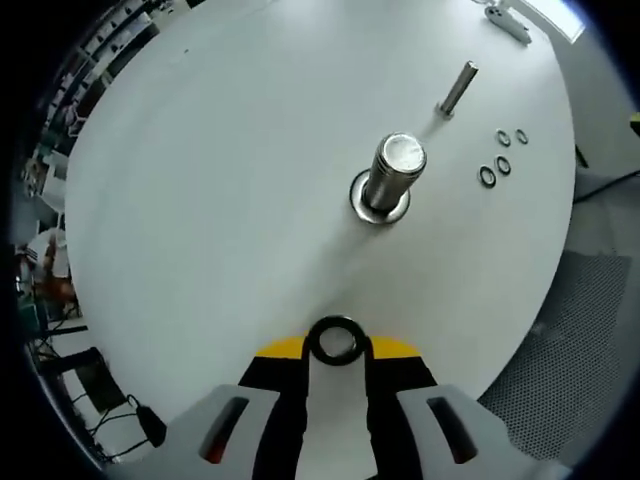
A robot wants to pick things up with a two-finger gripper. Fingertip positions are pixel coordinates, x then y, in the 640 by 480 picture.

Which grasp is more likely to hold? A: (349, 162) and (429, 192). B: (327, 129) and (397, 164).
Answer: A

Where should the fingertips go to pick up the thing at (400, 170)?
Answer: [[350, 162], [423, 203]]

